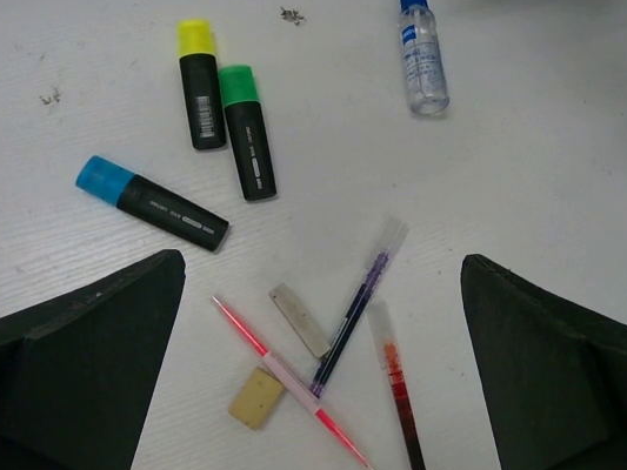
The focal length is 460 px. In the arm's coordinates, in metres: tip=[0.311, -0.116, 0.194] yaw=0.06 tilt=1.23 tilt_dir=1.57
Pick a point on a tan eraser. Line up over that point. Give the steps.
Tan eraser: at (261, 390)
Where the gripper would land: (288, 317)
Gap right in the image ≈ -0.015 m
Gap up in the image ≈ -0.045 m
Image right, in the arm's axes = (cos(yaw), sin(yaw)) = (cos(0.06), sin(0.06)) = (0.998, 0.060)
Image up, in the arm's axes = (-sin(yaw), cos(yaw)) = (-0.060, 0.998)
Move = gap right × image right + gap up × image up = -0.015 × (0.998, 0.060) + (-0.045) × (-0.060, 0.998) = (-0.012, -0.046) m
Target = tip + move = (0.311, -0.116) + (-0.012, -0.046) = (0.299, -0.162) m
Distance to move = √((-0.012)² + (-0.046)²) = 0.048 m
Lined up before moving (within 0.02 m)? 0.048 ≥ 0.02, so no
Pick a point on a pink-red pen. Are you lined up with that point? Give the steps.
Pink-red pen: at (272, 361)
Where the gripper would land: (288, 317)
Gap right in the image ≈ -0.009 m
Gap up in the image ≈ -0.028 m
Image right, in the arm's axes = (cos(yaw), sin(yaw)) = (cos(0.06), sin(0.06)) = (0.998, 0.060)
Image up, in the arm's axes = (-sin(yaw), cos(yaw)) = (-0.060, 0.998)
Move = gap right × image right + gap up × image up = -0.009 × (0.998, 0.060) + (-0.028) × (-0.060, 0.998) = (-0.007, -0.028) m
Target = tip + move = (0.311, -0.116) + (-0.007, -0.028) = (0.304, -0.144) m
Distance to move = √((-0.007)² + (-0.028)²) = 0.029 m
Lined up (within 0.02 m)? 0.029 ≥ 0.02, so no
